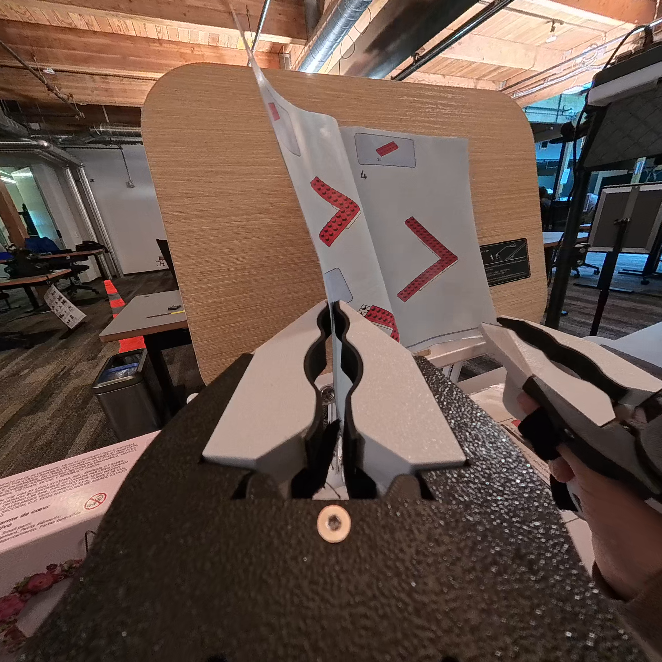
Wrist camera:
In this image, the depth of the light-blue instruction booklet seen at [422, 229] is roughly 23 cm.
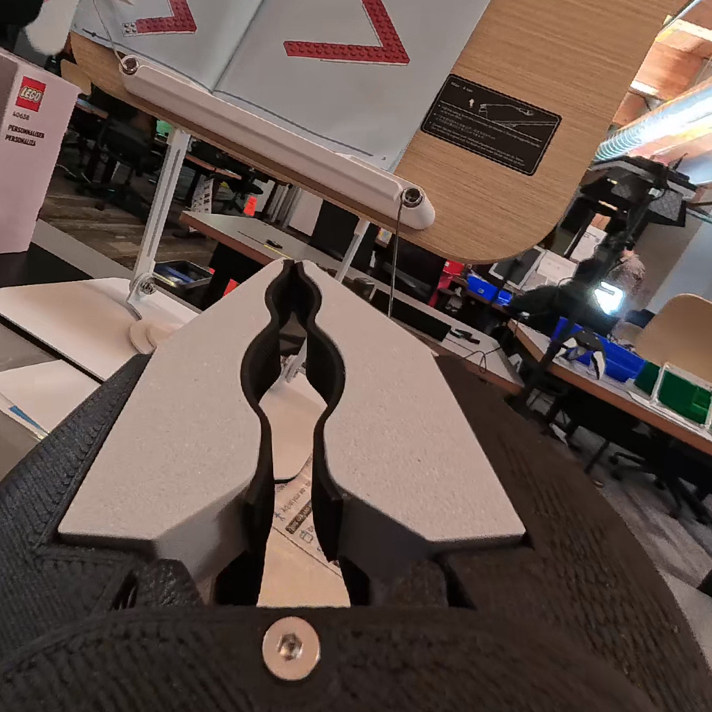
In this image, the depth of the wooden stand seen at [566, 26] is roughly 29 cm.
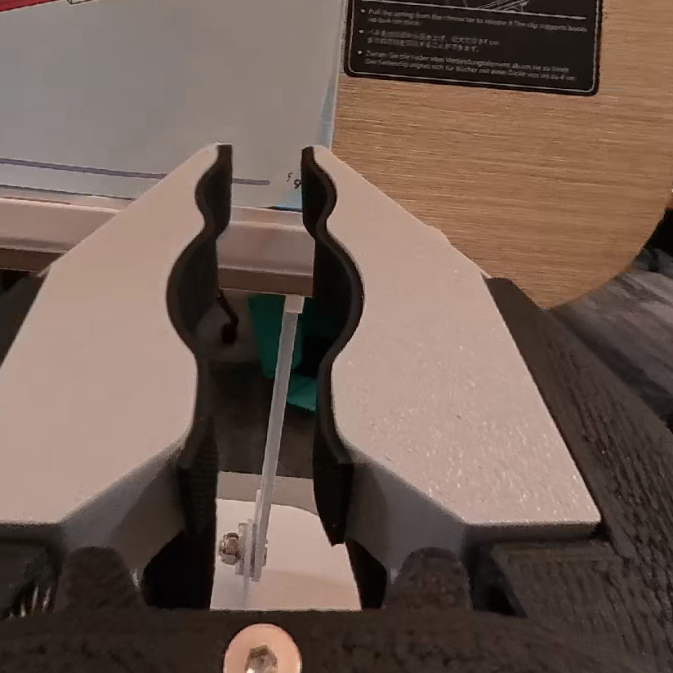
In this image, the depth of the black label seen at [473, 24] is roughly 17 cm.
